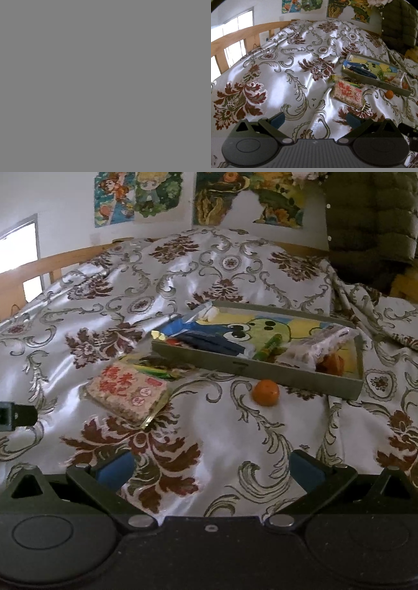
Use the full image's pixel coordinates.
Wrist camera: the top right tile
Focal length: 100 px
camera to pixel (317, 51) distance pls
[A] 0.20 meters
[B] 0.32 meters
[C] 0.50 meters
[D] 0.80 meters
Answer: [C] 0.50 meters
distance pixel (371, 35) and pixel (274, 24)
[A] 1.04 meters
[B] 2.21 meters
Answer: [A] 1.04 meters
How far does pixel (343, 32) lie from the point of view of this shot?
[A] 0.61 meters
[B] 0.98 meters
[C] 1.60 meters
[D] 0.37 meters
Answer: [A] 0.61 meters
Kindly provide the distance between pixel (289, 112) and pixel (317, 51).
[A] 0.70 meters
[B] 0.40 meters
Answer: [B] 0.40 meters
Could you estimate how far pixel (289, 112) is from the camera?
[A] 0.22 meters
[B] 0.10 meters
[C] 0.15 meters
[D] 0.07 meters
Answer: [A] 0.22 meters
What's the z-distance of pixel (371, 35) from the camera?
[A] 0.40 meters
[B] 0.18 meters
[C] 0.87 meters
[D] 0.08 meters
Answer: [C] 0.87 meters
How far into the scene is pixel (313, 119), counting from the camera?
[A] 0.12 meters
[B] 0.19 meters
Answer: [B] 0.19 meters
